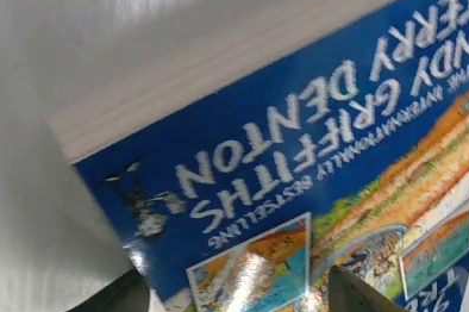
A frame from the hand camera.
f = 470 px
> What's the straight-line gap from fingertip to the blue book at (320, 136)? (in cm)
5.6
